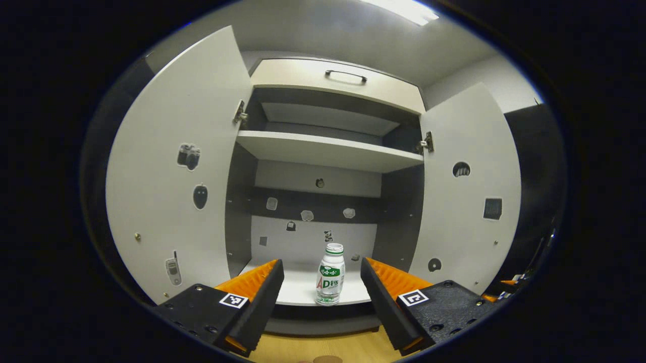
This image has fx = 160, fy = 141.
The photo places point (289, 129) at a depth of 0.55 metres.
Of point (319, 158) and point (452, 198), the one in front from the camera's view is point (452, 198).
Looking through the camera, point (340, 110) is about 0.43 metres away.
The depth at point (220, 119) is 0.22 metres.
In camera coordinates, point (450, 207) has a depth of 0.26 metres.
In camera coordinates, point (197, 167) has a depth of 0.18 metres.
